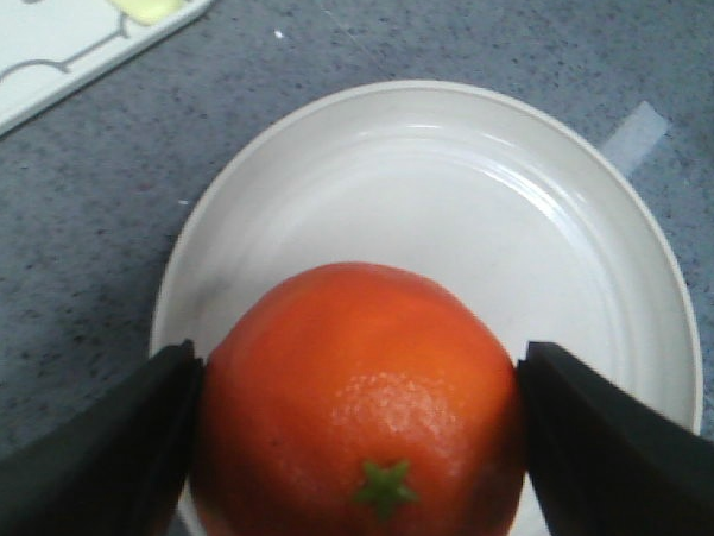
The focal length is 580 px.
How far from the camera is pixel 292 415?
9.1 cm

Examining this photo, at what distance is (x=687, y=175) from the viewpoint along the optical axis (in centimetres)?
27.6

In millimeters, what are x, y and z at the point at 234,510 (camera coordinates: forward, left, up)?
(95, 19, -38)

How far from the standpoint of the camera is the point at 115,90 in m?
0.22

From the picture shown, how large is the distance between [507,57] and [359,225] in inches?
4.48

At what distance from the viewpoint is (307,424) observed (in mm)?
90

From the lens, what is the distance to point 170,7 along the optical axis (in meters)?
0.22

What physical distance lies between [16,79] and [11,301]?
0.263 feet

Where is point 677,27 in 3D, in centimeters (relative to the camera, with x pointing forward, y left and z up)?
(29.8, -16.6, 12.4)

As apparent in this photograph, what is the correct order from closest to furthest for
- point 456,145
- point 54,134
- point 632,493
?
1. point 632,493
2. point 54,134
3. point 456,145

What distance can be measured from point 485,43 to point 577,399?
21.9 centimetres

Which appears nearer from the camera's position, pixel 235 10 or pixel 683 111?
pixel 235 10

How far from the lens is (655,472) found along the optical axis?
0.07 metres

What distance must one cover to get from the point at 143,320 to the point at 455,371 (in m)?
0.14

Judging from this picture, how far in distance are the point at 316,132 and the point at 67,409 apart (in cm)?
12.5

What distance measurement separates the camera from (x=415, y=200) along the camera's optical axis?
23.5cm

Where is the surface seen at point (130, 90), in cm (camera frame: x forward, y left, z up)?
(22.2, 8.6, 6.8)

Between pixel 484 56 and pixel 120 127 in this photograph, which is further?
pixel 484 56

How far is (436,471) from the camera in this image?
0.09m

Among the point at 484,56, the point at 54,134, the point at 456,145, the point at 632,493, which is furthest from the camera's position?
the point at 484,56

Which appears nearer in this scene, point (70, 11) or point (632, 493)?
point (632, 493)

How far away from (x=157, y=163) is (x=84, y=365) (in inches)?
3.00

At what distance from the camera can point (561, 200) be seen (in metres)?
0.24
